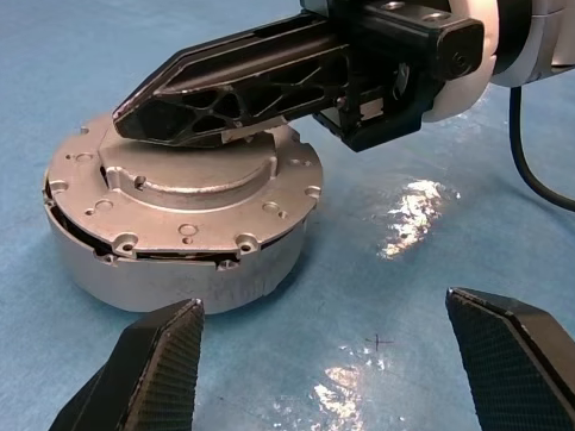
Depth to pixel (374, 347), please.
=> roughly 16.7cm
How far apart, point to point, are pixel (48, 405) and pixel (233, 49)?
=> roughly 12.2cm
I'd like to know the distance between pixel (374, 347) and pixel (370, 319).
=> roughly 1.2cm
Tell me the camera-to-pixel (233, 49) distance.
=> roughly 13.9cm
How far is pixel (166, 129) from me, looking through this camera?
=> roughly 14.3cm
